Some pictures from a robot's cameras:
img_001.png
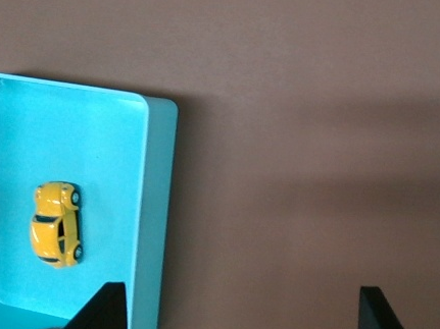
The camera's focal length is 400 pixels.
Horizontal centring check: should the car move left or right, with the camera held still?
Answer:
right
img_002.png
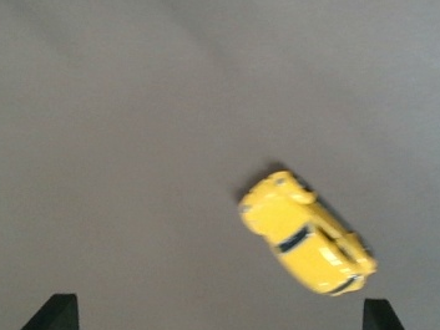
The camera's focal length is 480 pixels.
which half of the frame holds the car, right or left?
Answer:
right
